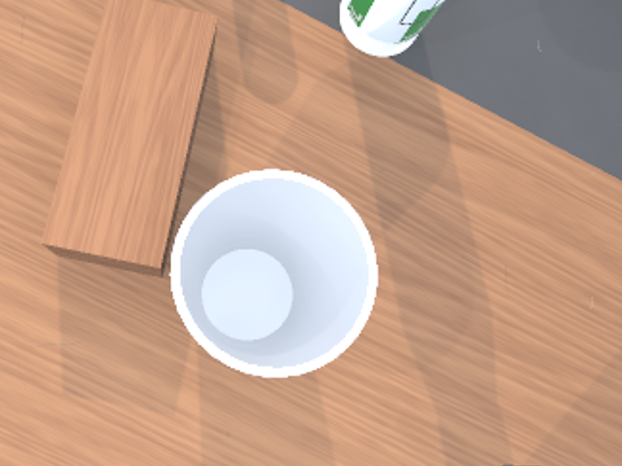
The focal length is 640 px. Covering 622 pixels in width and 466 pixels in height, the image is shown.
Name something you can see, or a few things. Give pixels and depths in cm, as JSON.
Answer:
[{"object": "cup", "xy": [273, 273], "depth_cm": 30.4}, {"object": "block", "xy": [131, 135], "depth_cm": 27.1}]

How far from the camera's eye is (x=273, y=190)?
23.2 centimetres

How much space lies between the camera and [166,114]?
0.904ft

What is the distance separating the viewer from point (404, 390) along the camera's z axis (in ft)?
1.021

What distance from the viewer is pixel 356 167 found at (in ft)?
1.074

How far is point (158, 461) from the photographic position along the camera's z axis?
281 mm

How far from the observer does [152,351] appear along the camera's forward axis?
29.0cm

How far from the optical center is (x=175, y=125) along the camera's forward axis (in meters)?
0.275
